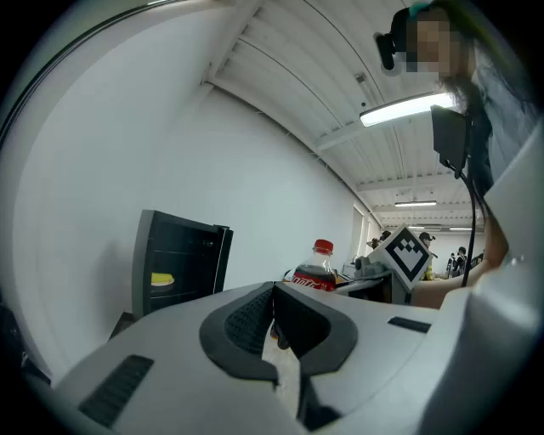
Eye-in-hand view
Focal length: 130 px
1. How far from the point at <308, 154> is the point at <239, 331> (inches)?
97.3
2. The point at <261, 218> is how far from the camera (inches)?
60.2
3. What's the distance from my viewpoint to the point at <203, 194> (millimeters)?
1171
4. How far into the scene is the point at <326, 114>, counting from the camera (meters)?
1.498
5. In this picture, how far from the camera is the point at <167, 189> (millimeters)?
974
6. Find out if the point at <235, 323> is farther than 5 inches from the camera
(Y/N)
N
